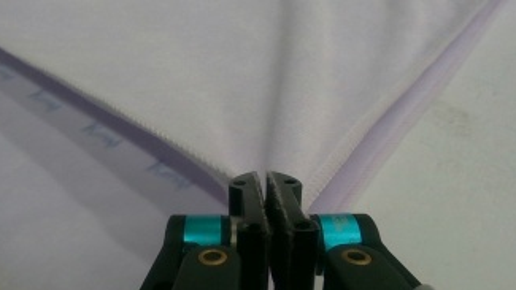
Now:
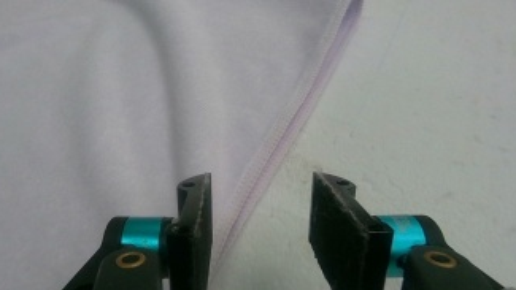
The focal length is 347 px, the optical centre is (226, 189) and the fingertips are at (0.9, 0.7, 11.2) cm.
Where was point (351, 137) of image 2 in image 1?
[494, 94]
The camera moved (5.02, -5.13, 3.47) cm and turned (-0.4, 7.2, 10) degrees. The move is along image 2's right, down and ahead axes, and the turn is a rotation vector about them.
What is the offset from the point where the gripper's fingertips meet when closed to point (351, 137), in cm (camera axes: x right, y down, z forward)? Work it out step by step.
Same point in image 1: (494, 94)
Lens distortion: small
Corrected for the turn = (494, 94) rotated by (0.4, -7.2, -10) degrees = (412, 61)
Disparity in y = 61 - 137 = -76 px
Pixels from centre = 61 - 189 = -128 px
Depth = (focal length · move down - pixels from centre · move ahead) / disparity = (347 · (-5.13) - (-128) · 3.47) / (-76) = (-1780.11 - (-444.16)) / (-76) = -1335.95 / (-76) = 17.6 cm
Right of the camera = (x - centre x) · depth / focal length = (351 - 226) · 17.6 / 347 = 6.3 cm
Down from the camera = (y - centre y) · depth / focal length = (137 - 189) · 17.6 / 347 = -2.6 cm
From the fingertips = (right, down, depth) - fingertips = (6.3, -2.6, 17.6) - (0.9, 0.7, 11.2) = (5.4, -3.3, 6.4) cm
Between the fingers? no
